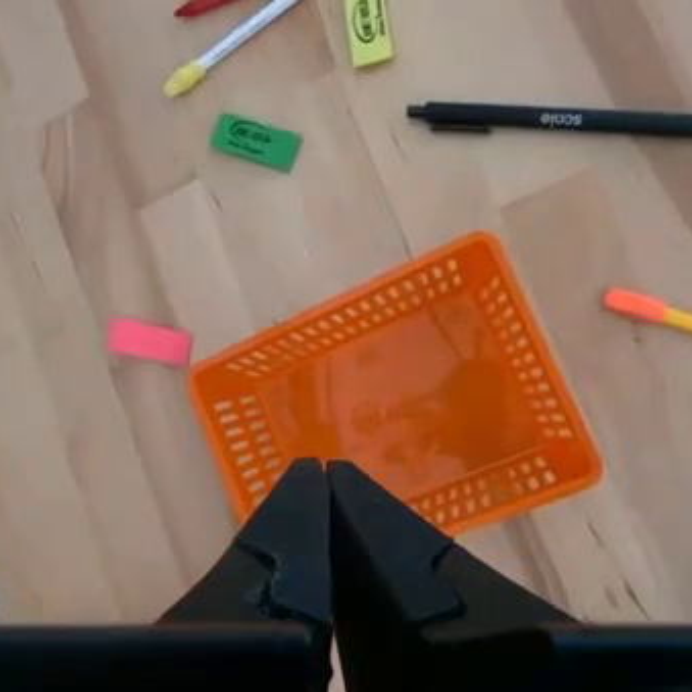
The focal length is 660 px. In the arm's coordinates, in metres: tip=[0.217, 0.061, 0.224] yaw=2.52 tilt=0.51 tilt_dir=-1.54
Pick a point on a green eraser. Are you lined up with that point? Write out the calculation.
Green eraser: pixel (245, 139)
Where the gripper would land: (439, 428)
Error right in the picture ≈ -0.100 m
Error up in the picture ≈ 0.157 m
Picture right, in the arm's axes = (cos(yaw), sin(yaw)) = (cos(2.52), sin(2.52)) = (-0.813, 0.582)
Picture up, in the arm's axes = (-sin(yaw), cos(yaw)) = (-0.582, -0.813)
Move = error right × picture right + error up × picture up = -0.100 × (-0.813, 0.582) + 0.157 × (-0.582, -0.813) = (-0.010, -0.186) m
New position = tip + move = (0.217, 0.061) + (-0.010, -0.186) = (0.207, -0.125) m
Distance to move = √((-0.010)² + (-0.186)²) = 0.186 m
Lined up (within 0.02 m)? 0.186 ≥ 0.02, so no
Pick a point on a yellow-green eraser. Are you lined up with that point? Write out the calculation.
Yellow-green eraser: pixel (378, 52)
Where the gripper would land: (439, 428)
Error right in the picture ≈ -0.027 m
Error up in the picture ≈ 0.194 m
Picture right, in the arm's axes = (cos(yaw), sin(yaw)) = (cos(2.52), sin(2.52)) = (-0.813, 0.582)
Picture up, in the arm's axes = (-sin(yaw), cos(yaw)) = (-0.582, -0.813)
Move = error right × picture right + error up × picture up = -0.027 × (-0.813, 0.582) + 0.194 × (-0.582, -0.813) = (-0.091, -0.173) m
New position = tip + move = (0.217, 0.061) + (-0.091, -0.173) = (0.126, -0.112) m
Distance to move = √((-0.091)² + (-0.173)²) = 0.195 m
Lined up (within 0.02 m)? 0.195 ≥ 0.02, so no
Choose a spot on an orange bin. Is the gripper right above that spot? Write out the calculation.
Orange bin: pixel (405, 384)
Where the gripper would land: (439, 428)
Error right in the picture ≈ -0.017 m
Error up in the picture ≈ 0.022 m
Picture right, in the arm's axes = (cos(yaw), sin(yaw)) = (cos(2.52), sin(2.52)) = (-0.813, 0.582)
Picture up, in the arm's axes = (-sin(yaw), cos(yaw)) = (-0.582, -0.813)
Move = error right × picture right + error up × picture up = -0.017 × (-0.813, 0.582) + 0.022 × (-0.582, -0.813) = (0.001, -0.028) m
New position = tip + move = (0.217, 0.061) + (0.001, -0.028) = (0.218, 0.033) m
Distance to move = √(0.001² + (-0.028)²) = 0.028 m
Lined up (within 0.02 m)? 0.028 ≥ 0.02, so no
